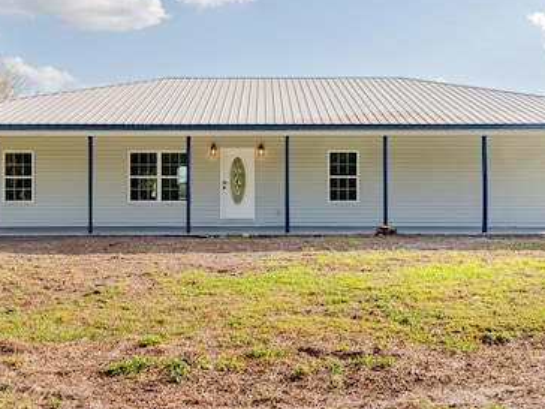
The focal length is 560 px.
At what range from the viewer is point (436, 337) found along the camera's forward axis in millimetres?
5477

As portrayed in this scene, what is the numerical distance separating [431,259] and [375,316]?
363 centimetres

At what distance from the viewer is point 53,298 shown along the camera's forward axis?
23.3ft

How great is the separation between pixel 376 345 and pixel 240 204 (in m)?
9.73

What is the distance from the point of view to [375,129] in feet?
41.8

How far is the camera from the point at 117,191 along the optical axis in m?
14.8

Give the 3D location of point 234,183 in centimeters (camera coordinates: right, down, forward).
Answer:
(-100, -56, 1471)

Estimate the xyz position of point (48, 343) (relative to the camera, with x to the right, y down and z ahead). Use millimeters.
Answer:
(-2132, 1325, 5391)

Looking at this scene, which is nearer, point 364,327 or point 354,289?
point 364,327

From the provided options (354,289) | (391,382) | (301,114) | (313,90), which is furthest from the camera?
(313,90)

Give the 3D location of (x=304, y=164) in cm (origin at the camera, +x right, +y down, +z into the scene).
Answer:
(85, -107, 1474)

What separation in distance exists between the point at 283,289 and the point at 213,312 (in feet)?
4.25

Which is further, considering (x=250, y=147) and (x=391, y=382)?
(x=250, y=147)

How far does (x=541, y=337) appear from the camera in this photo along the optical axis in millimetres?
5492

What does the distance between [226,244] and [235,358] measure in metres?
6.67

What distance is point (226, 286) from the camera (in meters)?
7.59

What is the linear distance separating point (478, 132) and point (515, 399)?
985cm

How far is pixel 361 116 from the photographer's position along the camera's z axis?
1356cm

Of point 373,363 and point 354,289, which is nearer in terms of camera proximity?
point 373,363

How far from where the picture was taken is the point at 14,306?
22.1ft

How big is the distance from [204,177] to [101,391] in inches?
420

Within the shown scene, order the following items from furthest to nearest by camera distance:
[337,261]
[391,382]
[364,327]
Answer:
[337,261] > [364,327] > [391,382]

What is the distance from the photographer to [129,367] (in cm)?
470
